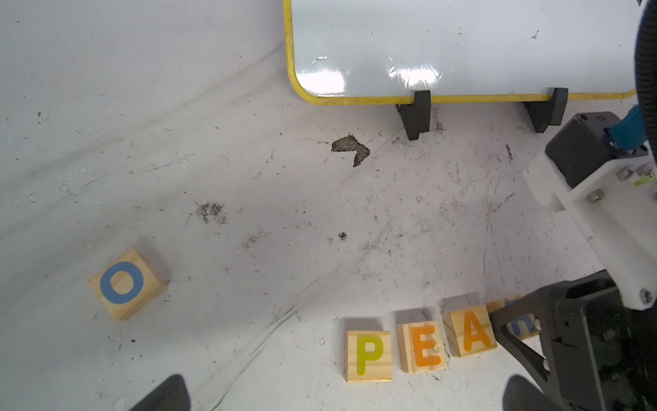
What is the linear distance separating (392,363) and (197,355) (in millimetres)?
130

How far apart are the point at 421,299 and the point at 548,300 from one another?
94 mm

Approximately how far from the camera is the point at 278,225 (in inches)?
9.45

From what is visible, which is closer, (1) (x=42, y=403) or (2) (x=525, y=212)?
(1) (x=42, y=403)

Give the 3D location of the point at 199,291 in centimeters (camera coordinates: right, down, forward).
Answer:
(-8.6, 5.5, 21.8)

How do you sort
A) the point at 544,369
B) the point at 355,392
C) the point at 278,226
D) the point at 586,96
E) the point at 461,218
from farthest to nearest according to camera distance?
the point at 586,96 > the point at 461,218 > the point at 278,226 > the point at 355,392 > the point at 544,369

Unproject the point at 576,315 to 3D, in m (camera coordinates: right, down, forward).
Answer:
(0.112, 0.047, 0.132)

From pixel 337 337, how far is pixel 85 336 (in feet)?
0.515

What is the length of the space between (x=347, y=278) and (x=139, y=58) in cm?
23.8

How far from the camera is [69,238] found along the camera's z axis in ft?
0.724

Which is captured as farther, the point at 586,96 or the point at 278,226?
the point at 586,96

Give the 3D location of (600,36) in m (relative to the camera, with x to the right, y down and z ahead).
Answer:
(0.246, -0.143, 0.271)

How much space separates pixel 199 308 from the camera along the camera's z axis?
0.215 m

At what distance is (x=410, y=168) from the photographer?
271mm

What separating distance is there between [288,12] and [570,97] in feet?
0.869

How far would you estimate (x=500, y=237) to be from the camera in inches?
10.24

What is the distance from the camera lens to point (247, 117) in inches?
10.53

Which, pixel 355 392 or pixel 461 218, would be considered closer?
pixel 355 392

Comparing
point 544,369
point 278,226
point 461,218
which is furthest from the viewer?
point 461,218

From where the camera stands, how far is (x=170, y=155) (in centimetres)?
24.8

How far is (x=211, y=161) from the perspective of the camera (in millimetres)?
251

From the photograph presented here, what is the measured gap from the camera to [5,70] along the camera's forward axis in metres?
0.255

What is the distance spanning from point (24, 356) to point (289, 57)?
24.6cm
